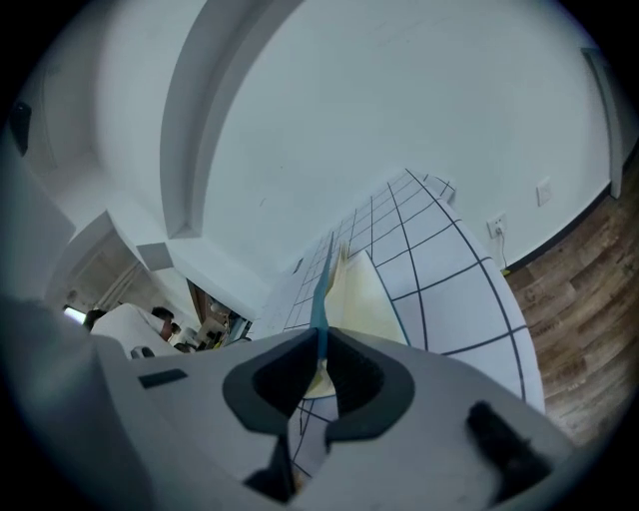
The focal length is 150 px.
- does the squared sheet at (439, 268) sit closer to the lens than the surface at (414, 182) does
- Yes.
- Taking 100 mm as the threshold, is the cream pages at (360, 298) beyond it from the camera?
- Yes.
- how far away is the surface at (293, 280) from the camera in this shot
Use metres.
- About 0.553 m.
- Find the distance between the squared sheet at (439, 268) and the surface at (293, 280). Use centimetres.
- About 48.4 cm.
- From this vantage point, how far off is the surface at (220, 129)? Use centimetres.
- About 39.6 cm.
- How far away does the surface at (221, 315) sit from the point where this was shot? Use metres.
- About 1.716 m.
